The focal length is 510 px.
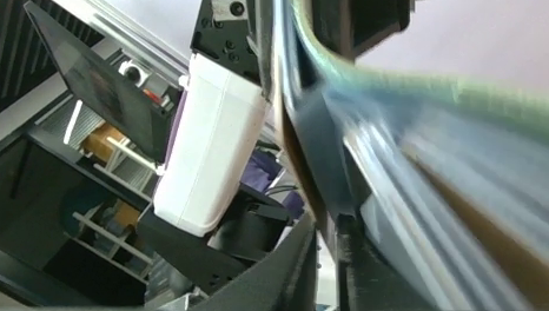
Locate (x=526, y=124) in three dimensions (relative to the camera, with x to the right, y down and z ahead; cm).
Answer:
(4.0, -0.5, 7.6)

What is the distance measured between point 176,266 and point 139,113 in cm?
30.5

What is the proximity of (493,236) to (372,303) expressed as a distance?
24 mm

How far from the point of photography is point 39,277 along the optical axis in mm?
4131

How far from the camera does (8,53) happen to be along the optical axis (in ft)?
13.594

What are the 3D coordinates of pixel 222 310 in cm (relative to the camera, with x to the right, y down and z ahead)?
(-0.8, 2.4, 8.0)

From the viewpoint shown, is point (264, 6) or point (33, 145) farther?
point (33, 145)

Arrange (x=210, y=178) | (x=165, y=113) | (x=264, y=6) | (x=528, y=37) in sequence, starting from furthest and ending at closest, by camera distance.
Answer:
(x=165, y=113) → (x=528, y=37) → (x=210, y=178) → (x=264, y=6)

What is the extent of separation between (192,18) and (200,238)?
15.15 inches

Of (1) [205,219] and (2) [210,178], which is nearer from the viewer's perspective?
(2) [210,178]

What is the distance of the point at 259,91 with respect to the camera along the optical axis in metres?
0.342

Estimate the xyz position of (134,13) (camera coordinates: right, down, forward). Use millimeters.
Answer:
(-195, -202, 761)

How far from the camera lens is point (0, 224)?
14.190ft

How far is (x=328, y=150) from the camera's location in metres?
0.111

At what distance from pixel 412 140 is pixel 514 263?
0.028 metres

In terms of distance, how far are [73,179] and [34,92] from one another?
2.654ft

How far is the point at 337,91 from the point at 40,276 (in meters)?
4.505

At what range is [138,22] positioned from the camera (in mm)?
768

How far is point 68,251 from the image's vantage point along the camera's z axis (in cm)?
453.8

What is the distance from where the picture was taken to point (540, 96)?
60.7cm

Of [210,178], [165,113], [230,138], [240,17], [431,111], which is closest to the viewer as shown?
[431,111]

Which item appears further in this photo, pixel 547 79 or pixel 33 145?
pixel 33 145

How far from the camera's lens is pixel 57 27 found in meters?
0.650
